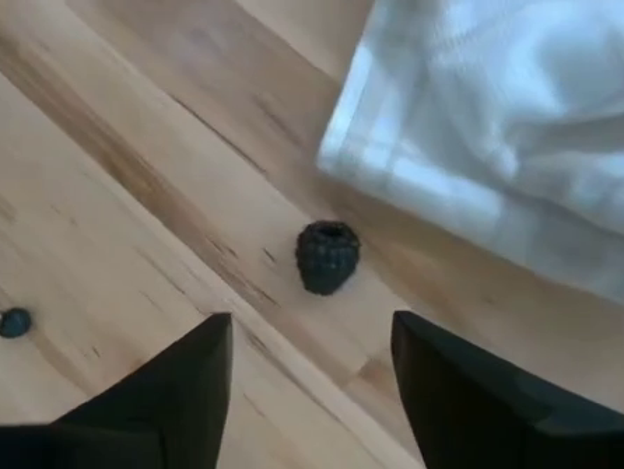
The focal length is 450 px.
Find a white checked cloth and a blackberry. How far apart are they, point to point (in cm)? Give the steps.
White checked cloth: pixel (522, 125), depth ≈ 13.0 cm
Blackberry: pixel (326, 240), depth ≈ 15.4 cm
Gap in the image plane ≈ 6.3 cm
Depth gap = 15.4 - 13.0 = 2.4 cm
Straight-line distance = √(gap in the image plane² + depth gap²) = √(6.3² + 2.4²) = 6.7 cm
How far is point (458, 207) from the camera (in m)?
0.15
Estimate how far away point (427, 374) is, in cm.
8.4
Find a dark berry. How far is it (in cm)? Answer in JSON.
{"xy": [16, 322], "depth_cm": 21.5}
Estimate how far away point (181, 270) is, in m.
0.19
